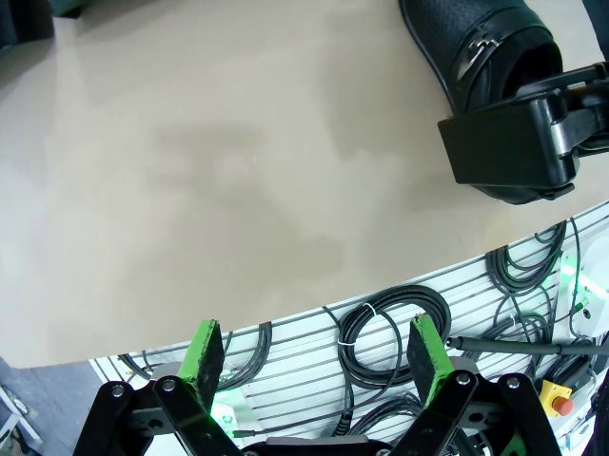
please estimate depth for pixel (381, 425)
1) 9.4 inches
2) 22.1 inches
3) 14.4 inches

2)

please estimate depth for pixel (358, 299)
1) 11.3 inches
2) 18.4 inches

2)

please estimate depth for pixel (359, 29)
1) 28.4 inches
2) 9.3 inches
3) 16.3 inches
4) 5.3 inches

2)

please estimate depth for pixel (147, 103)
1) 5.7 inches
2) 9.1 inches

2)

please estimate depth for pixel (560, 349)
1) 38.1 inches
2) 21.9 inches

2)

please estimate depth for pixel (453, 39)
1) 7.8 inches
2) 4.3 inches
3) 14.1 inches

1)

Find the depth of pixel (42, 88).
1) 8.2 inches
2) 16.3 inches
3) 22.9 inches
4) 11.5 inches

1)

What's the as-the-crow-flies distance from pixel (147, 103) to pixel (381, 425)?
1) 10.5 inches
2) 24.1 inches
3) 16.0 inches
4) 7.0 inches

2)

